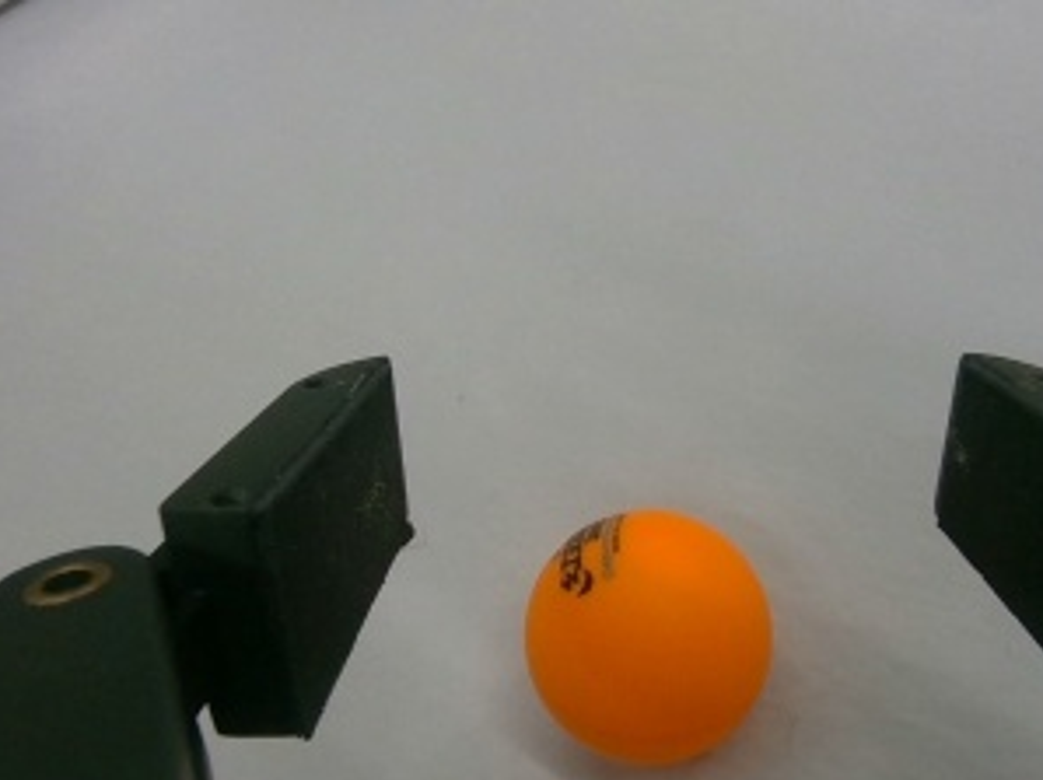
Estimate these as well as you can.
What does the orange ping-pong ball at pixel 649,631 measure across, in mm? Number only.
39
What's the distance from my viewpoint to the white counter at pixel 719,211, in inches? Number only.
8.2
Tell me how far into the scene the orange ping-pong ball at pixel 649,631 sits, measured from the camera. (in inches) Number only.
4.4
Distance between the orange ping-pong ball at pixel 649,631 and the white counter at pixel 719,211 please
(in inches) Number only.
5.2
